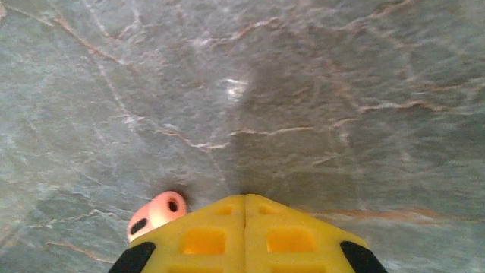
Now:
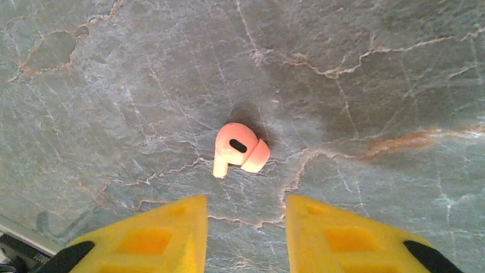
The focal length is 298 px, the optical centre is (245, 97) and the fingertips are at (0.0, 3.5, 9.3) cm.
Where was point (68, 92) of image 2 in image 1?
out of view
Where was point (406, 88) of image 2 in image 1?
[275, 169]
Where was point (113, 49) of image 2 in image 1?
out of view
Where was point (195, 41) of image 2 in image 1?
[66, 99]
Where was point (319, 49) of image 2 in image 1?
[189, 123]
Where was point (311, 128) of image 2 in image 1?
[194, 195]
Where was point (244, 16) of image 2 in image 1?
[109, 80]
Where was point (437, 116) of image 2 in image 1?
[307, 198]
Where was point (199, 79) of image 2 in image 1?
[78, 136]
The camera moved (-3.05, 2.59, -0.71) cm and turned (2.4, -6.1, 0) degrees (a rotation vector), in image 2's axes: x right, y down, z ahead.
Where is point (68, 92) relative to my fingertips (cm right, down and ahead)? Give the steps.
Same point in image 1: out of view, so can't triangulate
Estimated depth ≈ 16.4 cm
Right of the camera ≈ -9.9 cm
Down from the camera ≈ -0.3 cm
From the fingertips = (right, down, depth) - fingertips = (-9.9, -0.3, 16.4) - (0.0, 3.5, 9.3) = (-9.9, -3.8, 7.1) cm
If I closed now, would that point be between the fingertips? no
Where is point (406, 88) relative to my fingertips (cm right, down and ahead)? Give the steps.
Same point in image 1: (275, 169)
Lens distortion: small
Without the rotation = (275, 169) rotated by (-2.4, 6.1, 0) degrees = (308, 184)
Disparity in x = 308 - 406 = -98 px
Pixels from centre = 308 - 245 = 63 px
Depth = (focal length * move right - pixels from centre * move ahead) / disparity = (298 * (-3.05) - 63 * (-0.71)) / (-98) = (-908.9 - (-44.73)) / (-98) = -864.17 / (-98) = 8.8 cm
Right of the camera = (x - centre x) * depth / focal length = (406 - 245) * 8.8 / 298 = 4.8 cm
Down from the camera = (y - centre y) * depth / focal length = (88 - 97) * 8.8 / 298 = -0.3 cm
From the fingertips = (right, down, depth) - fingertips = (4.8, -0.3, 8.8) - (0.0, 3.5, 9.3) = (4.8, -3.8, -0.5) cm
If I closed now, would that point be between the fingertips? no
